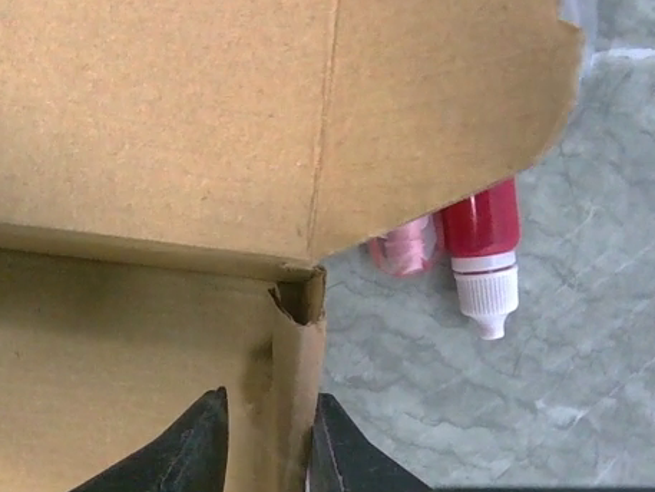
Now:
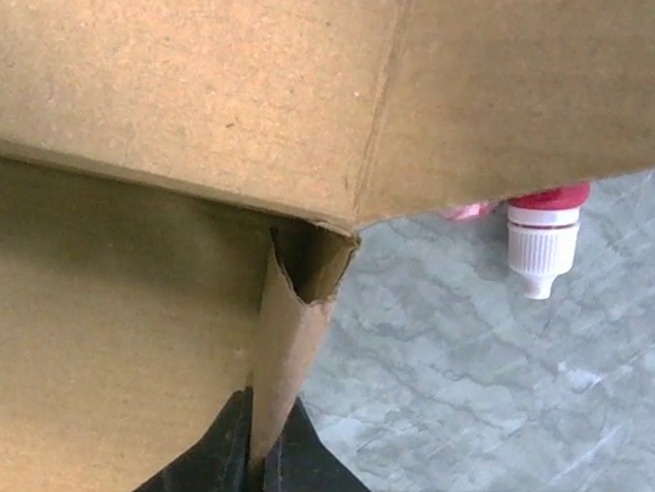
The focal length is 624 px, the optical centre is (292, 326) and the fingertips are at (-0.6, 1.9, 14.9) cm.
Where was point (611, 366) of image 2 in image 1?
[592, 400]
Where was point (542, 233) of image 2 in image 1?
[484, 277]
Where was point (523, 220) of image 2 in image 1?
[465, 268]
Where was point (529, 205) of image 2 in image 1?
[467, 254]
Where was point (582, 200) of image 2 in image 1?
[514, 244]
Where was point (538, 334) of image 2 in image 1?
[509, 375]
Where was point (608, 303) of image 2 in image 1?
[575, 338]
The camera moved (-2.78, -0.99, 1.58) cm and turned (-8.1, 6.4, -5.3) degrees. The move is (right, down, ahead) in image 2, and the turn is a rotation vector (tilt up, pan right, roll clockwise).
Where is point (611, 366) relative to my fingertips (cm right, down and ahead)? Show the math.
Same point in image 1: (592, 400)
Lens distortion: small
Without the rotation = (592, 400) rotated by (8.1, -6.4, 5.3) degrees = (504, 333)
Disparity in x = 504 - 611 = -107 px
Pixels from centre = 504 - 292 = 212 px
Depth = (focal length · move right - pixels from centre · move ahead) / disparity = (624 · (-2.78) - 212 · 1.58) / (-107) = (-1734.72 - 334.96) / (-107) = -2069.68 / (-107) = 19.3 cm
Right of the camera = (x - centre x) · depth / focal length = (611 - 292) · 19.3 / 624 = 9.9 cm
Down from the camera = (y - centre y) · depth / focal length = (366 - 326) · 19.3 / 624 = 1.2 cm
From the fingertips = (right, down, depth) - fingertips = (9.9, 1.2, 19.3) - (-0.6, 1.9, 14.9) = (10.5, -0.7, 4.4) cm
Would closing now pinch that exact spot? no
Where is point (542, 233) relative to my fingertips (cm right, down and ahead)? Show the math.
Same point in image 1: (484, 277)
Lens distortion: small
Without the rotation = (484, 277) rotated by (8.1, -6.4, 5.3) degrees = (421, 204)
Disparity in x = 421 - 542 = -121 px
Pixels from centre = 421 - 292 = 129 px
Depth = (focal length · move right - pixels from centre · move ahead) / disparity = (624 · (-2.78) - 129 · 1.58) / (-121) = (-1734.72 - 203.82) / (-121) = -1938.54 / (-121) = 16.0 cm
Right of the camera = (x - centre x) · depth / focal length = (542 - 292) · 16.0 / 624 = 6.4 cm
Down from the camera = (y - centre y) · depth / focal length = (233 - 326) · 16.0 / 624 = -2.4 cm
From the fingertips = (right, down, depth) - fingertips = (6.4, -2.4, 16.0) - (-0.6, 1.9, 14.9) = (7.0, -4.3, 1.1) cm
Would closing now pinch that exact spot? no
